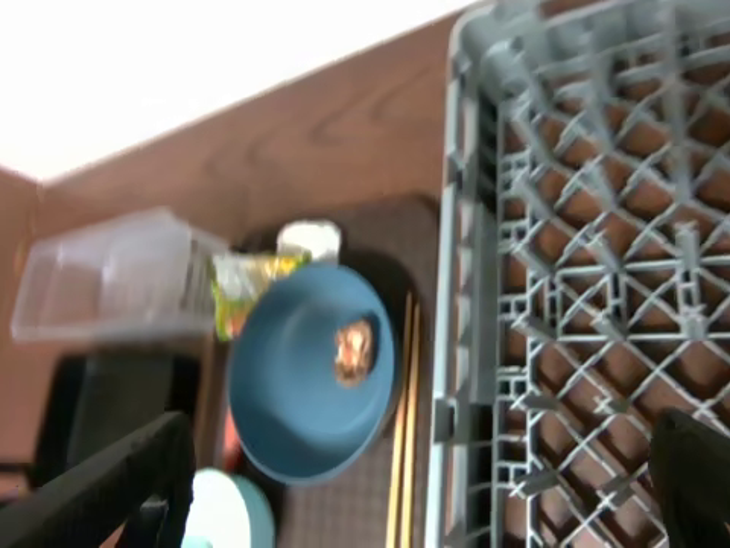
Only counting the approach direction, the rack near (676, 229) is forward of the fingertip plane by 28 cm.
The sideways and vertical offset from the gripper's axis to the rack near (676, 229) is 19 cm right and 5 cm down.
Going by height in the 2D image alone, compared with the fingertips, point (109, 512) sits lower.
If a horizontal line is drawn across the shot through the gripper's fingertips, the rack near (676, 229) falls above it.
